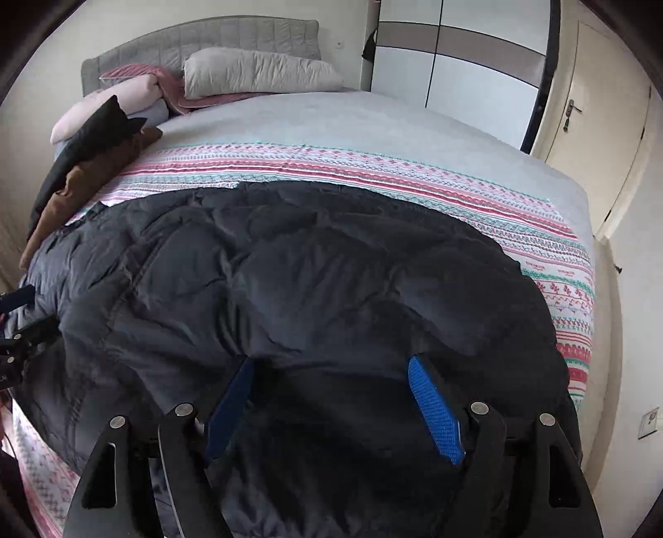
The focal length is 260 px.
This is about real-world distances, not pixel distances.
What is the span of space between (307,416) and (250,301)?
0.070 meters

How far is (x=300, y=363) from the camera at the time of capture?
4.81 inches

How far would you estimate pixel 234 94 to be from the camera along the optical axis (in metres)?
0.928

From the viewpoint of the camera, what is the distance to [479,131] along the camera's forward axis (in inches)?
36.73

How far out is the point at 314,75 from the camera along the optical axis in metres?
1.049

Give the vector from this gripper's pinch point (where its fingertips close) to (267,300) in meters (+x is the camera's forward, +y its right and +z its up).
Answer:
(0.007, -0.037, 0.030)

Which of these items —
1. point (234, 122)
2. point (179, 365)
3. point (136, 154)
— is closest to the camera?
point (179, 365)

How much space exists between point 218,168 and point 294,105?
2.132 feet

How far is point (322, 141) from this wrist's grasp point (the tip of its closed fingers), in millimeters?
587

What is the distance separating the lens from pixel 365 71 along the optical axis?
1797 mm

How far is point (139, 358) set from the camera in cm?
11.3

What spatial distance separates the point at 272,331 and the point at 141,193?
0.515 meters

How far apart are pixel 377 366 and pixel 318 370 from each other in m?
0.029

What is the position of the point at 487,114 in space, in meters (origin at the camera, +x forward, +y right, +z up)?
(1.317, 1.183, 1.337)

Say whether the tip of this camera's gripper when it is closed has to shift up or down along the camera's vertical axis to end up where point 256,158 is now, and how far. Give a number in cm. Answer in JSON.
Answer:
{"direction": "up", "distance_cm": 31.9}

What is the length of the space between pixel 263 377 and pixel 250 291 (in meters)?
0.050

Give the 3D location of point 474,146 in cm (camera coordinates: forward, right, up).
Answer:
(70.1, 51.0, 51.1)

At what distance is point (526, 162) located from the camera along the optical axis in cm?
72.8

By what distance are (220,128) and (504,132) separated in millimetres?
1907

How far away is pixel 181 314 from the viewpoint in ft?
0.435

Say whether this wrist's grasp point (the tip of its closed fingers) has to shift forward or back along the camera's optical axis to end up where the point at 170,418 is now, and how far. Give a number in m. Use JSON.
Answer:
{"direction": "back", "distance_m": 0.070}

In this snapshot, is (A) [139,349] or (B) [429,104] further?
(B) [429,104]

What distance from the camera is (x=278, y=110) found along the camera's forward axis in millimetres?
783

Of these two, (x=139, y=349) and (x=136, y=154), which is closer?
(x=139, y=349)

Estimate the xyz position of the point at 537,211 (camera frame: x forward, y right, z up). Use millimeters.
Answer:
(443, 496, 188)

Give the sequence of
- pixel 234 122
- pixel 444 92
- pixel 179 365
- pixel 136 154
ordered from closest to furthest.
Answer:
pixel 179 365 < pixel 136 154 < pixel 234 122 < pixel 444 92

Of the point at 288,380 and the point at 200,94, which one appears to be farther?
the point at 200,94
